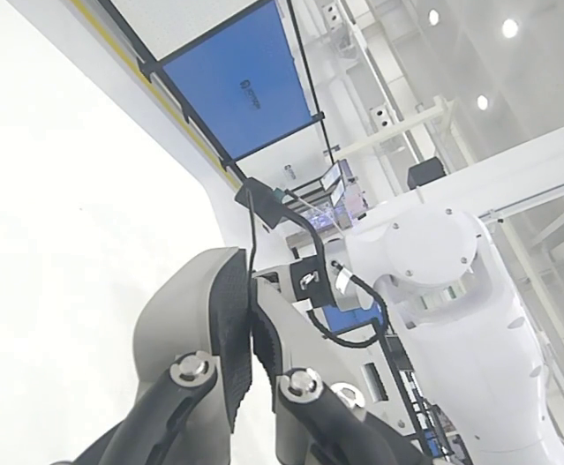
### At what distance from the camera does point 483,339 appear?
Approximately 0.358 m.

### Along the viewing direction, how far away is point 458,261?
Approximately 0.351 m.

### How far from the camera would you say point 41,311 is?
Approximately 0.270 m.

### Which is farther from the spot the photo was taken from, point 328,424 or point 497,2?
Point 497,2.

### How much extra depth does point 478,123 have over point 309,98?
Approximately 1.571 m.

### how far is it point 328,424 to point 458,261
Approximately 0.306 m.

